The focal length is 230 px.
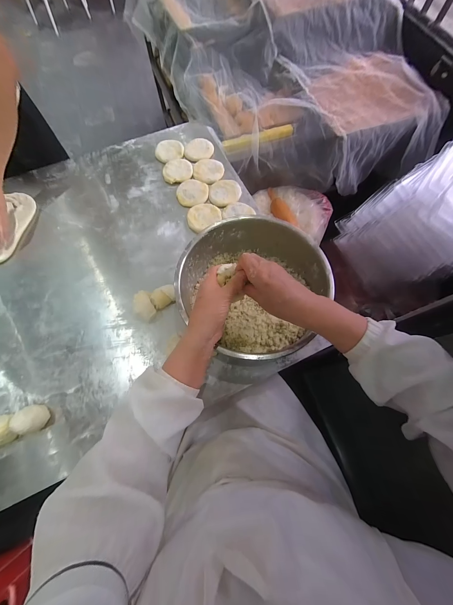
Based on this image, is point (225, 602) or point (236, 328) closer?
point (225, 602)

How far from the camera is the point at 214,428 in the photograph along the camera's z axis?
0.54 m

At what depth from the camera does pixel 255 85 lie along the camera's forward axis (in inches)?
32.77

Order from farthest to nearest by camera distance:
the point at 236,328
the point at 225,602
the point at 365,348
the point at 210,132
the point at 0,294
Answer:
the point at 210,132, the point at 0,294, the point at 236,328, the point at 365,348, the point at 225,602

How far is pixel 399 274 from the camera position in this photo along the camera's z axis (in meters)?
0.74

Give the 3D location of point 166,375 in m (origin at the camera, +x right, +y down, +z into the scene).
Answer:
(-0.078, 0.094, 0.298)

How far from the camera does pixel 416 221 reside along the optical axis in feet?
2.00

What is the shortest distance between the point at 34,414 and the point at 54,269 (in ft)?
1.07

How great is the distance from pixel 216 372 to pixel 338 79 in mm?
1025

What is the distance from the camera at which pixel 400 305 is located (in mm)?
855

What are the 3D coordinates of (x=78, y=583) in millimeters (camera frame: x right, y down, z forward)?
(-124, 236, 193)

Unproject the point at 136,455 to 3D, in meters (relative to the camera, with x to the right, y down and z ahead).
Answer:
(-0.100, 0.171, 0.257)

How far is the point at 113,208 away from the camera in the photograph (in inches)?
24.55

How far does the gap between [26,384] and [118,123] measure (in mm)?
2271

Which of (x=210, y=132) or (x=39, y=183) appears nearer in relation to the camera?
(x=39, y=183)

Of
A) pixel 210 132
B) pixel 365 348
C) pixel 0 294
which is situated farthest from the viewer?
pixel 210 132

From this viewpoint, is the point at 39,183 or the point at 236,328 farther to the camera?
the point at 39,183

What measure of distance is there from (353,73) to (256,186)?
1.598ft

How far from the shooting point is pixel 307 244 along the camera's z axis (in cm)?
46.0

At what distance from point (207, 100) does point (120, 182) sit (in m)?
0.45

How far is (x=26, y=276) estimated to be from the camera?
0.55 metres

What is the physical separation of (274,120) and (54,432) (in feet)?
3.37

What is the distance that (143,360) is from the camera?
1.588 ft
